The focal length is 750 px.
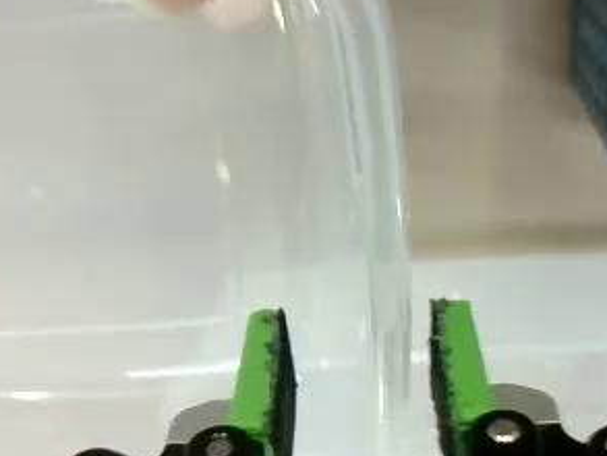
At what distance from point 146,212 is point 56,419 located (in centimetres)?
11.7

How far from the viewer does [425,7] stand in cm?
34.4

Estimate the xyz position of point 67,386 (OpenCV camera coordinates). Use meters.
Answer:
(-0.118, 0.080, 0.358)

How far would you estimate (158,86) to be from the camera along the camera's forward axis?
31.1 cm

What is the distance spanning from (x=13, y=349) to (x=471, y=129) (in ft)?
0.853

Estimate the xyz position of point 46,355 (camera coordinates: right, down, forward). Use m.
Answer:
(-0.129, 0.065, 0.360)

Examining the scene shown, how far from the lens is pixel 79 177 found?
1.086ft

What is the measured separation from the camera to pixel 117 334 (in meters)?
0.360

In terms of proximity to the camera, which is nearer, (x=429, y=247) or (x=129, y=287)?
(x=129, y=287)

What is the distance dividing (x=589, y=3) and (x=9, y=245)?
0.296 metres

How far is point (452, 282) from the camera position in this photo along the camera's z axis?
40.2 cm

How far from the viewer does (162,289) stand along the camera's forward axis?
0.352 metres

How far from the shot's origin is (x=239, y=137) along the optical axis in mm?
318

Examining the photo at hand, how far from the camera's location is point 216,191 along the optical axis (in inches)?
13.01

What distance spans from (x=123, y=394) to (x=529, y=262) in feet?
0.756

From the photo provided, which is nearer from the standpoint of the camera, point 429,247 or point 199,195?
point 199,195

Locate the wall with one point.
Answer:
(388, 187)
